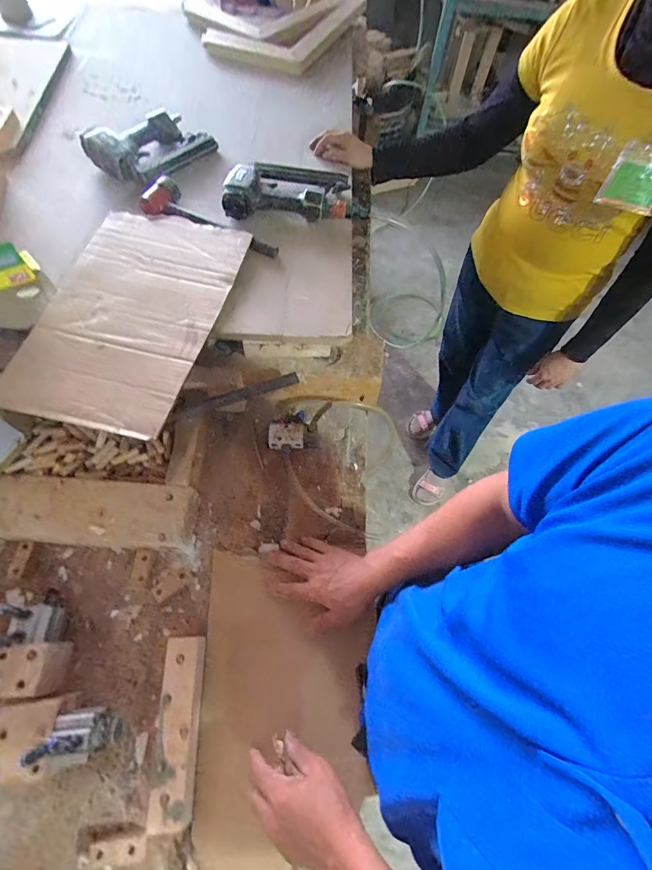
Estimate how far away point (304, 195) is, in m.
0.763
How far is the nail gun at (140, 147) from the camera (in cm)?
85.2
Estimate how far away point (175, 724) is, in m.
0.506
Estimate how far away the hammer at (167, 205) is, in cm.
74.8
